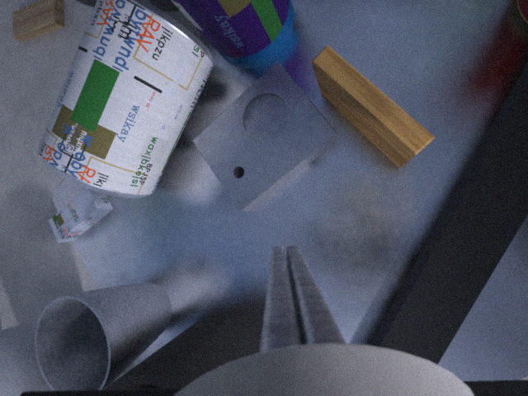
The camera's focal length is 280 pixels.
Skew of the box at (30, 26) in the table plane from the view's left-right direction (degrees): 3
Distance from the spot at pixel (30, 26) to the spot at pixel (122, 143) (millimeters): 221
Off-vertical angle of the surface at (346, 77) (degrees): 90
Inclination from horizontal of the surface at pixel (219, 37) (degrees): 90
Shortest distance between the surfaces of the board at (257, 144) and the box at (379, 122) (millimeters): 9
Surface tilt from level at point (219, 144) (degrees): 0
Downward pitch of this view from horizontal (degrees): 71
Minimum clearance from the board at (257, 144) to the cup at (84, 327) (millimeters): 93
